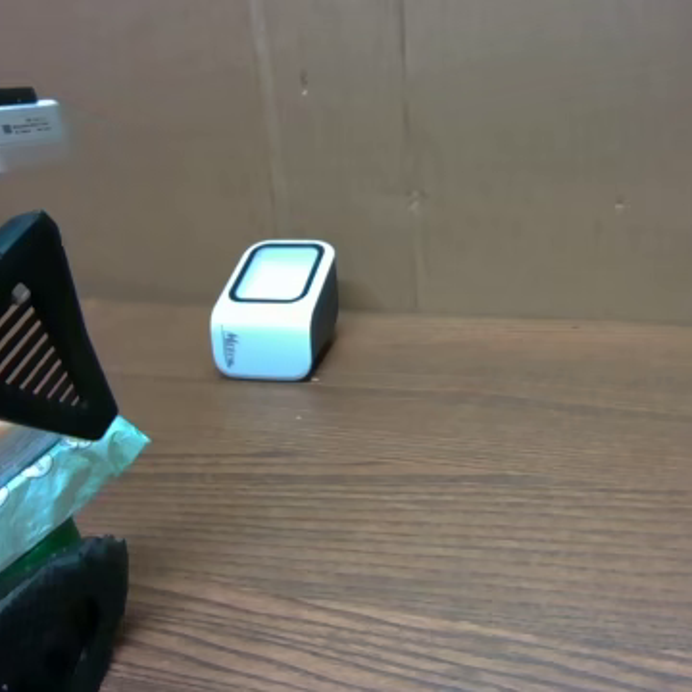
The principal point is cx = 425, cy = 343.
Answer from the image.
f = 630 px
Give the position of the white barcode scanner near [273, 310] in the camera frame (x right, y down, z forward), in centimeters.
(-12.4, -2.7, 51.2)

